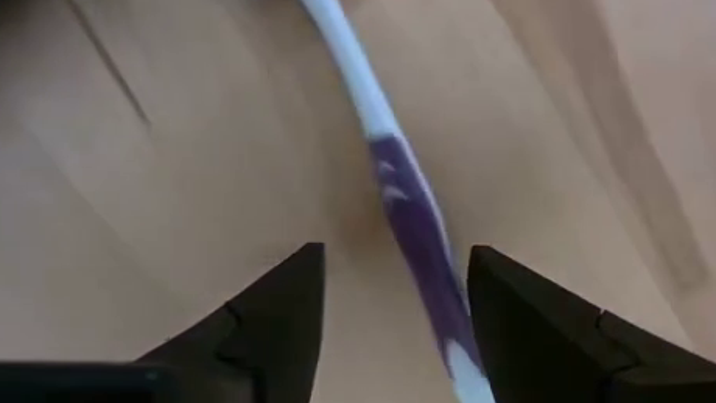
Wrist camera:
Of the pair point x=424, y=27 and point x=515, y=313, the one farther out is point x=424, y=27.
Relative to the camera, point x=263, y=47 sits at a depth of 102 millimetres.
Relative to the camera, point x=632, y=161 sits at a depth of 118 millimetres.
The distance from the camera to point x=610, y=255 is 124 millimetres.
